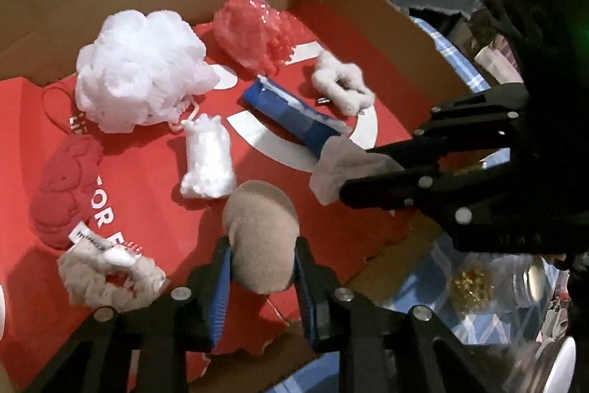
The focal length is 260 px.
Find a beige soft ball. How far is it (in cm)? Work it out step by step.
Position in the image: (260, 218)
Edge pixels: (230, 243), (298, 229)
Apparent size = sqrt((298 - 230)**2 + (243 - 229)**2) = 69 px
Physical size ~ 3.1 cm
Distance from the camera = focal length * physical size / apparent size = 260 * 3.1 / 69 = 11.7 cm
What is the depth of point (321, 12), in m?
0.247
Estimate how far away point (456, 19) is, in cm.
103.7
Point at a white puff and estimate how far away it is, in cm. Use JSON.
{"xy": [339, 81], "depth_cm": 21.7}
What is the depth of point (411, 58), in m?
0.193
